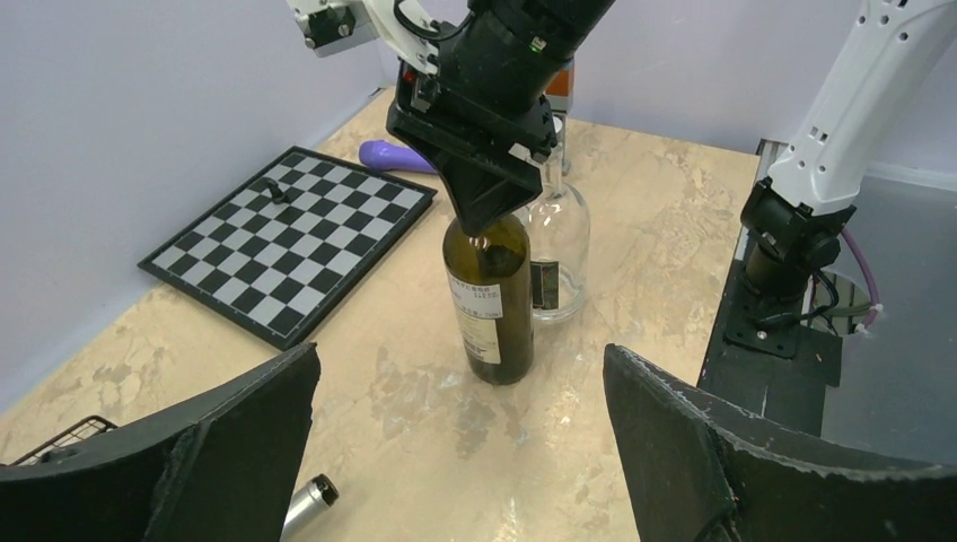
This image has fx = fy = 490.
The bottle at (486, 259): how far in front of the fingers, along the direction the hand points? Still 18.6 cm.
